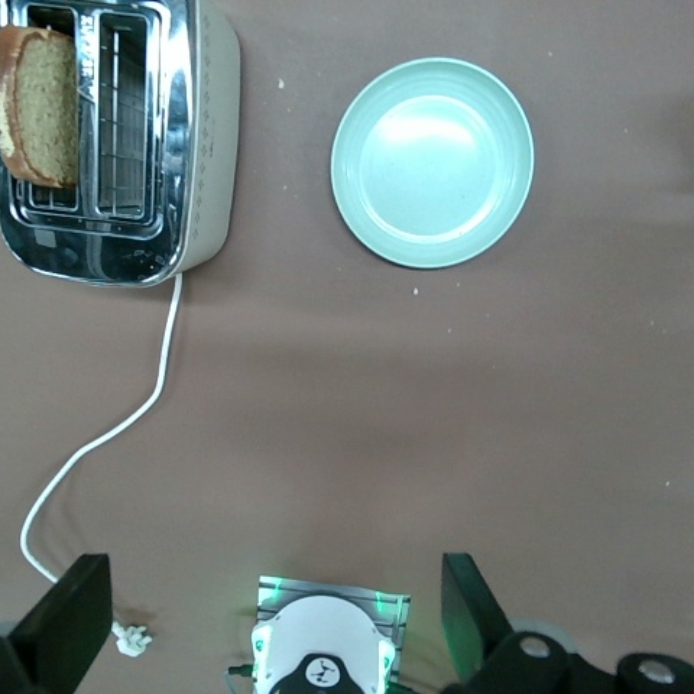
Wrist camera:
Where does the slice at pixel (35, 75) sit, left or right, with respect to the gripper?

Left, no doubt.

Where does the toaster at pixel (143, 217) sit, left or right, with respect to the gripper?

Left, no doubt.

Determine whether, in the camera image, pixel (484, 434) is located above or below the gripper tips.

In the camera image, pixel (484, 434) is above the gripper tips.

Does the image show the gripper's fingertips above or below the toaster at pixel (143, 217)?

In the image, the gripper's fingertips are below the toaster at pixel (143, 217).

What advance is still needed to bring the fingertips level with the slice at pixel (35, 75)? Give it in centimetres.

I'd say 23.7 cm.

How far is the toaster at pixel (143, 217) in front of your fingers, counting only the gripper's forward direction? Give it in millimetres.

Estimated 274 mm.

